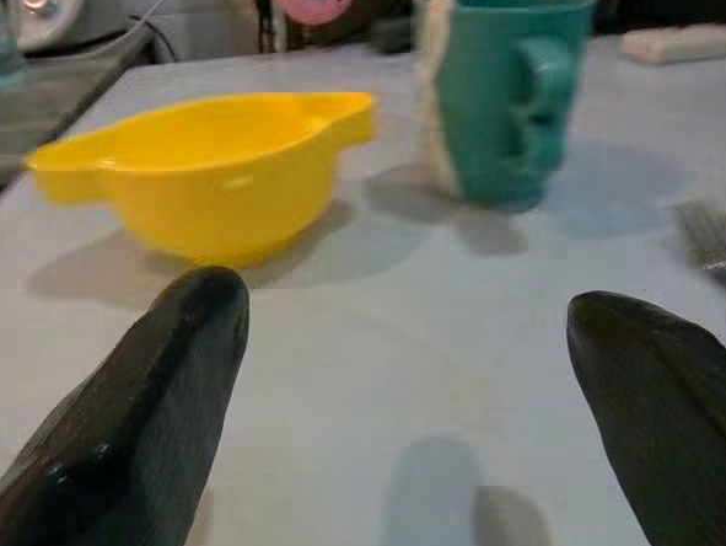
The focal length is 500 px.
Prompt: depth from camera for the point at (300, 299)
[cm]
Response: 20.7 cm.

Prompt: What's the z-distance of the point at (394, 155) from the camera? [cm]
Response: 32.9 cm.

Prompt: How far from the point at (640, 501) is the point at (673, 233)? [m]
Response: 0.193 m.

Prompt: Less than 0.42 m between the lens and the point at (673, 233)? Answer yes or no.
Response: Yes.

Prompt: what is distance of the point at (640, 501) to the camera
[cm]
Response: 7.5 cm.

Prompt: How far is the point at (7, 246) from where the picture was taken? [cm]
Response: 26.2 cm.

